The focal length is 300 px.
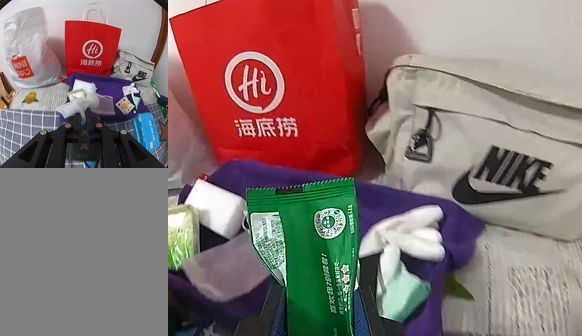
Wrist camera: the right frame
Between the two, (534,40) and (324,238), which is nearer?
(324,238)

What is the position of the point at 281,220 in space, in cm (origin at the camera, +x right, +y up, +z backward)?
(-4.2, -2.3, -12.7)

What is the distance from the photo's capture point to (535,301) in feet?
0.862

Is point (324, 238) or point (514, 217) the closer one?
point (324, 238)

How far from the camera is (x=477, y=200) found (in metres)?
0.332

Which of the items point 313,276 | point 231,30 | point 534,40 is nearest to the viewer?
point 313,276

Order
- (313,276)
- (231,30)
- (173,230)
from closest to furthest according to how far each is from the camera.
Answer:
(313,276), (173,230), (231,30)

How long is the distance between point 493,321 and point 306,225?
22.7 cm

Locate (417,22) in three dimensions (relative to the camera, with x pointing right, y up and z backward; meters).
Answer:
(0.069, 0.217, -0.405)

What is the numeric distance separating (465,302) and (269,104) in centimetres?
32.3

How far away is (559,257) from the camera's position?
1.026 ft

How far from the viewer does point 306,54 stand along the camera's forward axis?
0.317 metres

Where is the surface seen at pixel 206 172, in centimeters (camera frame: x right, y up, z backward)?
(-27.7, 0.0, -44.2)

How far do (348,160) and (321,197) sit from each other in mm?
262

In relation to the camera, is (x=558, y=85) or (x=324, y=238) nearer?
(x=324, y=238)

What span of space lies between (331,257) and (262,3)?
0.299 meters

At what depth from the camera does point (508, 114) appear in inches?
12.43

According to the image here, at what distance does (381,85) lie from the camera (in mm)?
460

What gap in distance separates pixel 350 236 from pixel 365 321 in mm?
45

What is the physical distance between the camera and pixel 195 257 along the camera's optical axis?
269 mm

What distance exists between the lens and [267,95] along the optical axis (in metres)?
0.351

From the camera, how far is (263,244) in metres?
0.120

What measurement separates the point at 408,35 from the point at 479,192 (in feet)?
0.819
